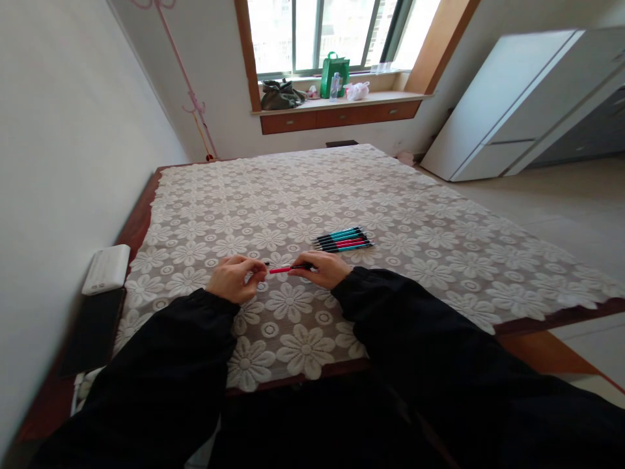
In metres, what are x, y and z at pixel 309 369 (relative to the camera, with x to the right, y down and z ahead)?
(-0.006, 0.263, 0.302)

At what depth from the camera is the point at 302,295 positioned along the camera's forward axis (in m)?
0.386

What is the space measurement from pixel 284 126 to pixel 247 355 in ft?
6.424

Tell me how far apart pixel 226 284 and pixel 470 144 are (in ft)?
7.224

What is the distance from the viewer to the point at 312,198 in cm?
62.7

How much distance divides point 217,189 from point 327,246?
1.538ft

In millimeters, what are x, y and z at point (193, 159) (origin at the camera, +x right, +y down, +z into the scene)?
(-962, -802, 1488)

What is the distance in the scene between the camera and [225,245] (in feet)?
1.527

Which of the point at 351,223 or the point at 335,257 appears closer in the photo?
the point at 335,257

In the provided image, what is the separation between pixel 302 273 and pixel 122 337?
345 mm

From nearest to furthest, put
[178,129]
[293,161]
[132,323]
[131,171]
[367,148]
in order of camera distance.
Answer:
[132,323] → [131,171] → [293,161] → [367,148] → [178,129]

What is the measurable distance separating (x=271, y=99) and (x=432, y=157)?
1.626 m

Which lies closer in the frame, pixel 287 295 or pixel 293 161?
pixel 287 295

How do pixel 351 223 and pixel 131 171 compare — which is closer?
pixel 351 223

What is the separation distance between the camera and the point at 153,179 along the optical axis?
0.695 m

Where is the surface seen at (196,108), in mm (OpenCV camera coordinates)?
(-756, -1087, 1196)

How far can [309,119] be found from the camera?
164.0 centimetres

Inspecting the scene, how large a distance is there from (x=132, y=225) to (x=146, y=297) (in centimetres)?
31.9

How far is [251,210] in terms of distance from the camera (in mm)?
570

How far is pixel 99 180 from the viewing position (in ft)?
1.513

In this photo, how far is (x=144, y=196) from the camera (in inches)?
24.09

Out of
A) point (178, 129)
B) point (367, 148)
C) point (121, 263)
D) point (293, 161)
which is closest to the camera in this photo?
point (121, 263)

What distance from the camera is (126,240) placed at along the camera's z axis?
1.513 ft
